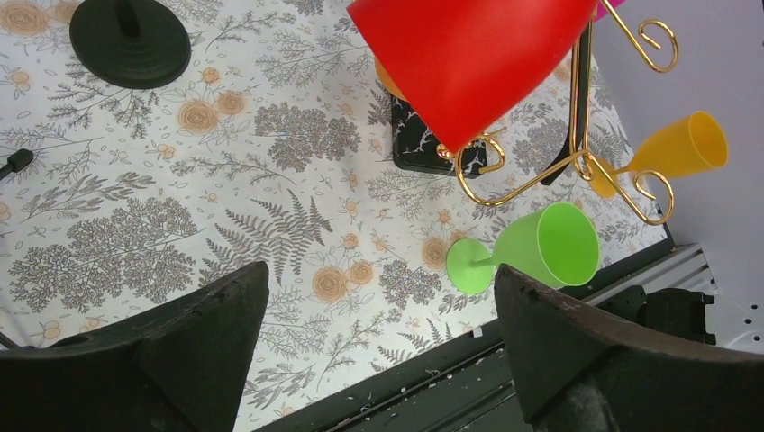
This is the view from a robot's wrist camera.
Only counting the approach direction, the black round-footed stand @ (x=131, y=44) is forward of the fingertip plane by 0.317 m.
The horizontal offset in the image from the tool tip to the black round-footed stand is 0.263 m left.
